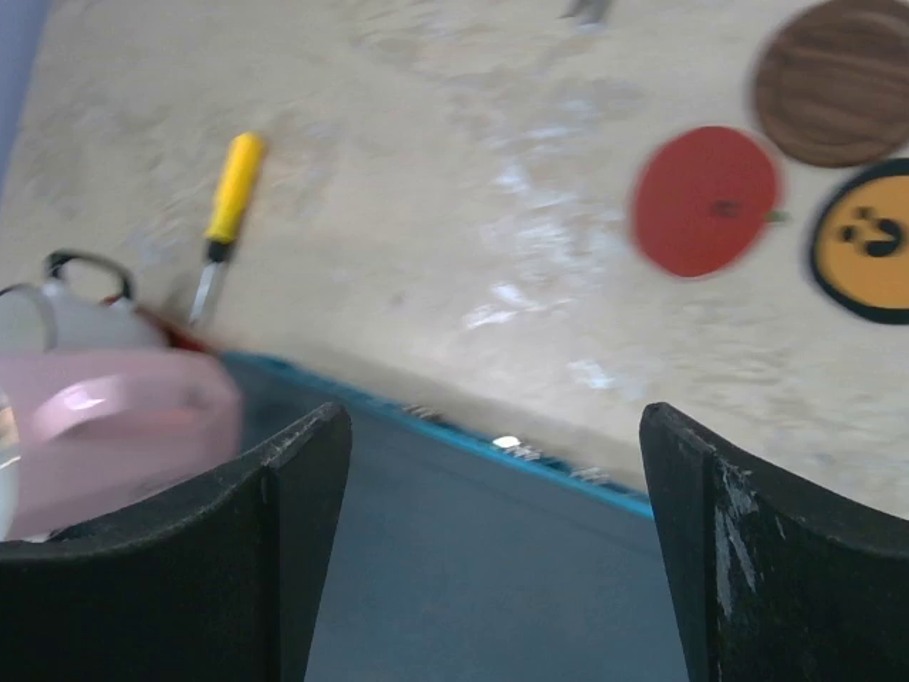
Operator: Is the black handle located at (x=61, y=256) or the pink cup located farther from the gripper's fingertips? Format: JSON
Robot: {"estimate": "black handle"}
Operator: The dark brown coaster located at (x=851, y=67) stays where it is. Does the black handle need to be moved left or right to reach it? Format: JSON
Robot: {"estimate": "right"}
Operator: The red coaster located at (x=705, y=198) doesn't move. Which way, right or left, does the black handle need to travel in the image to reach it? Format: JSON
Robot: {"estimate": "right"}
